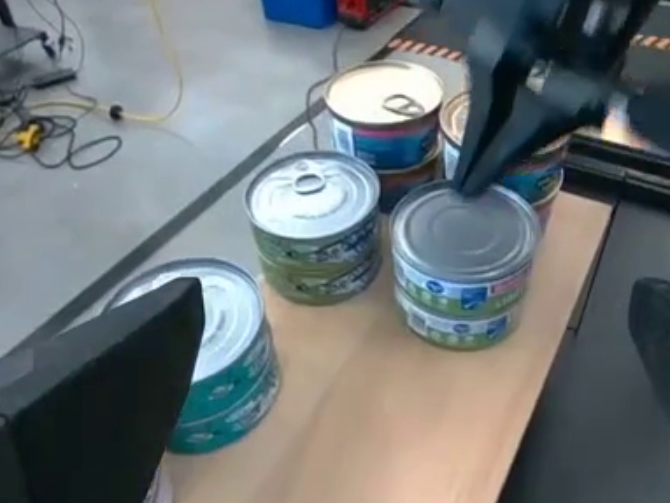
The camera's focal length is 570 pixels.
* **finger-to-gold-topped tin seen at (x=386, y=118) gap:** 27.8 cm
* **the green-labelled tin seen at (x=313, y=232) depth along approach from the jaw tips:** 20.6 cm
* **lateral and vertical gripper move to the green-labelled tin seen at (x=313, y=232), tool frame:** left by 4.3 cm, down by 7.3 cm
